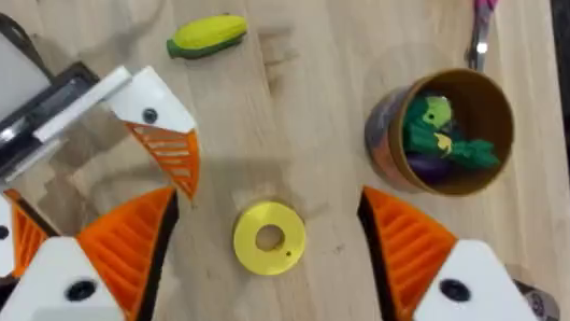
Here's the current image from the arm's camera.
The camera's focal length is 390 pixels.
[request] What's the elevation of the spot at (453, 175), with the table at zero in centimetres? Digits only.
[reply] 5.2
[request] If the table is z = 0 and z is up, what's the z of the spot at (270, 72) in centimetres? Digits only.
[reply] 0.0
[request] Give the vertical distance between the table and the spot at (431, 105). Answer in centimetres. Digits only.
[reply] 5.2
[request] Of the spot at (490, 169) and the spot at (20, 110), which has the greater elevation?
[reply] spot at (20, 110)
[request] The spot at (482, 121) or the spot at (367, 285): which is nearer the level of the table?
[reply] spot at (367, 285)
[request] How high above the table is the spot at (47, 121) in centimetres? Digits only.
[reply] 19.0
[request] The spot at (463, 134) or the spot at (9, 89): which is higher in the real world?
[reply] spot at (9, 89)
